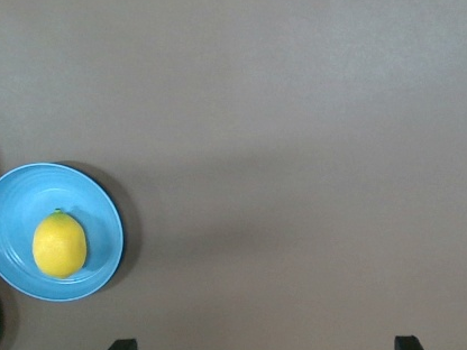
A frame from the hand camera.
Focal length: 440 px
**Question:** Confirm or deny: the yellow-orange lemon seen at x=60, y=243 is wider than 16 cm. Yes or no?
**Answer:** No

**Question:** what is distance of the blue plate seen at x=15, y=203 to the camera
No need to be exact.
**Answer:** About 60 cm

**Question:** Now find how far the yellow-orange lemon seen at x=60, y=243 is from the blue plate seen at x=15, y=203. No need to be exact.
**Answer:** About 11 cm

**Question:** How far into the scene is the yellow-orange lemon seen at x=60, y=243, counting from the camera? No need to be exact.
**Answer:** About 56 cm

